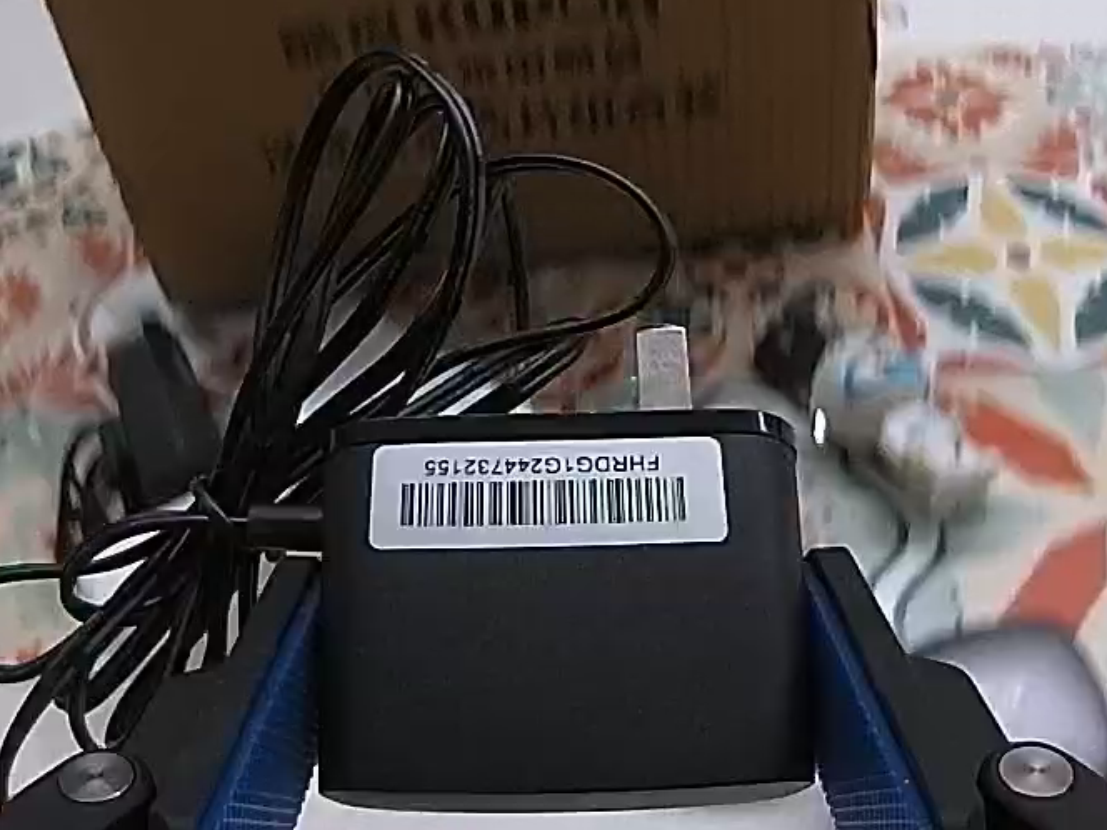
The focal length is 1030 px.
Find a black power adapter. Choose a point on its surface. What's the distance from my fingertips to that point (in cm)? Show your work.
Where the fingertips would meet: at (567, 594), depth ≈ 12.9 cm
Black power adapter: at (561, 632), depth ≈ 9.8 cm
Ahead = object depth - fingertip depth = 9.8 - 12.9 = -3.1 cm
Right of the fingertips ≈ -0.1 cm
Down from the fingertips ≈ -0.5 cm
Straight-line distance = sqrt(ahead^2 + right^2 + down^2) = sqrt((-3.1)^2 + (-0.1)^2 + (-0.5)^2) = 3.1 cm
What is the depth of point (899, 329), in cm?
28.3
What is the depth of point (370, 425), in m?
0.110
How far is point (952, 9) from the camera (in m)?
0.433
